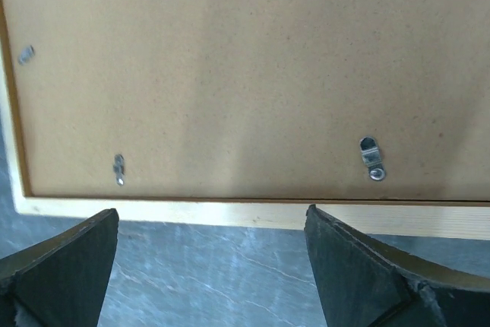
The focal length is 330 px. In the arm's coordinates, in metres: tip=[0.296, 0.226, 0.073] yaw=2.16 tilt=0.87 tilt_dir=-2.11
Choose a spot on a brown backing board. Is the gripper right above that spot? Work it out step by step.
Brown backing board: pixel (230, 87)
Where the gripper would land: (252, 196)
Error right in the image ~ -0.014 m
Error up in the image ~ 0.064 m
Image right, in the arm's axes = (cos(yaw), sin(yaw)) = (cos(2.16), sin(2.16)) = (-0.556, 0.831)
Image up, in the arm's axes = (-sin(yaw), cos(yaw)) = (-0.831, -0.556)
Move = error right * image right + error up * image up = -0.014 * (-0.556, 0.831) + 0.064 * (-0.831, -0.556) = (-0.045, -0.047) m
New position = tip + move = (0.296, 0.226) + (-0.045, -0.047) = (0.251, 0.179) m
Length of the move = sqrt((-0.045)**2 + (-0.047)**2) = 0.065 m
Lined up (within 0.02 m)? 0.065 >= 0.02, so no
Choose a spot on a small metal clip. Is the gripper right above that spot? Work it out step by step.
Small metal clip: pixel (371, 156)
Where the gripper would land: (252, 196)
Error right in the image ~ 0.064 m
Error up in the image ~ 0.025 m
Image right, in the arm's axes = (cos(yaw), sin(yaw)) = (cos(2.16), sin(2.16)) = (-0.556, 0.831)
Image up, in the arm's axes = (-sin(yaw), cos(yaw)) = (-0.831, -0.556)
Move = error right * image right + error up * image up = 0.064 * (-0.556, 0.831) + 0.025 * (-0.831, -0.556) = (-0.056, 0.039) m
New position = tip + move = (0.296, 0.226) + (-0.056, 0.039) = (0.240, 0.265) m
Length of the move = sqrt((-0.056)**2 + 0.039**2) = 0.068 m
Lined up (within 0.02 m)? 0.068 >= 0.02, so no
